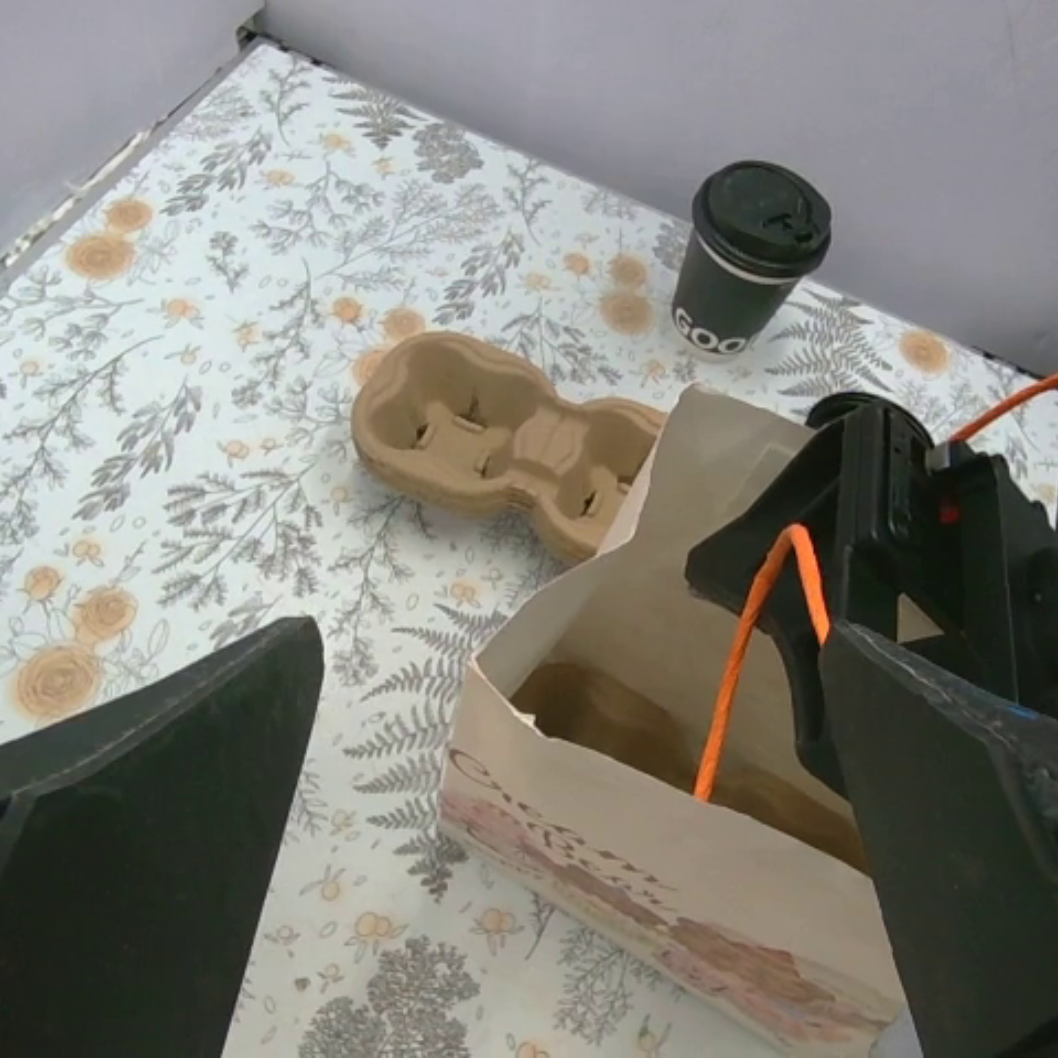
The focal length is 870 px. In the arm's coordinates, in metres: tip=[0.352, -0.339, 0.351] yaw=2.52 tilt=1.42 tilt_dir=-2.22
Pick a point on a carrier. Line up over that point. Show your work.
Carrier: pixel (505, 428)
Spot straight below the gripper: (452, 904)
Error right in the image ≈ 0.008 m
Error up in the image ≈ 0.267 m
Image right, in the arm's axes = (cos(yaw), sin(yaw)) = (cos(2.52), sin(2.52)) = (-0.813, 0.582)
Image up, in the arm's axes = (-sin(yaw), cos(yaw)) = (-0.582, -0.813)
Move = error right × image right + error up × image up = 0.008 × (-0.813, 0.582) + 0.267 × (-0.582, -0.813) = (-0.162, -0.212) m
Goal = tip + move = (0.352, -0.339) + (-0.162, -0.212) = (0.190, -0.551) m
Length of the move = √((-0.162)² + (-0.212)²) = 0.267 m
Lined up before moving (within 0.02 m)? 0.267 ≥ 0.02, so no
